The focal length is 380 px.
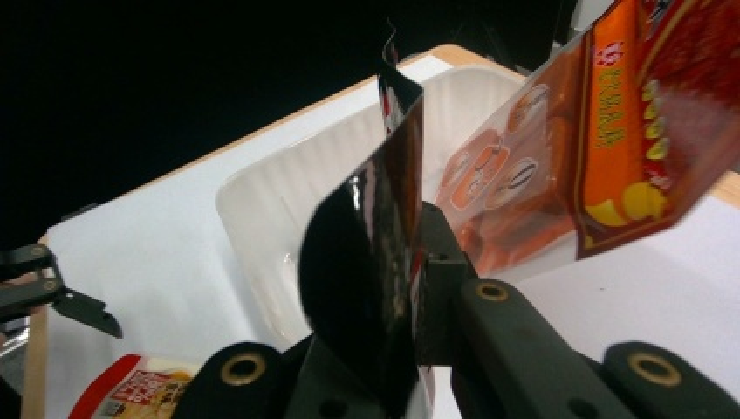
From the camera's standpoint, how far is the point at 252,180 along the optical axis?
0.880 ft

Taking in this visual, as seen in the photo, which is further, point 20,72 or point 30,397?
point 20,72

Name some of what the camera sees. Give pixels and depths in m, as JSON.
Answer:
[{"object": "tray", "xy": [281, 210], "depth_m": 0.293}]

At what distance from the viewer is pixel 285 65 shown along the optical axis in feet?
3.676

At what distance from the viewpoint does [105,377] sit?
0.265 meters

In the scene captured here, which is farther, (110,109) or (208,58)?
(208,58)

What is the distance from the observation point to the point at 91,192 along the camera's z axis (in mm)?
944

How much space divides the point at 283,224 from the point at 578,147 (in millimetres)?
212

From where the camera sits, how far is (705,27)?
0.125 meters

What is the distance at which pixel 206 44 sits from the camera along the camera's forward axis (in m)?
0.949

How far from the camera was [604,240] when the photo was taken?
13.0cm

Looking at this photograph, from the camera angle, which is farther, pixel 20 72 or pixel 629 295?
pixel 20 72

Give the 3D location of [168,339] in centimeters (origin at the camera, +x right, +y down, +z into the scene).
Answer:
(-15.4, 10.0, 29.0)

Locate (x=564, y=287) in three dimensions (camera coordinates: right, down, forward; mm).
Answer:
(137, 55, 265)

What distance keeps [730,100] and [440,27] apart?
1518mm

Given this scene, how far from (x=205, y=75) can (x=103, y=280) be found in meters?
0.785

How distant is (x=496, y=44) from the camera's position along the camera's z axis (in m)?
1.345

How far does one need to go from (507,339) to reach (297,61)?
3.948 ft
